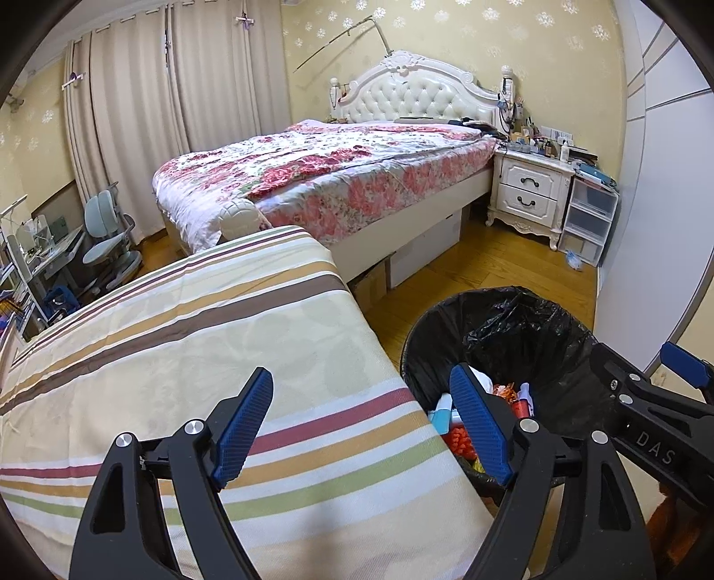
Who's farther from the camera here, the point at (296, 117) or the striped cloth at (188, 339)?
The point at (296, 117).
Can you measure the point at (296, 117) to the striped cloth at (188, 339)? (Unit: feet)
11.0ft.
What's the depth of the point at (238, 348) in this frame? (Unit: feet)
0.7ft.
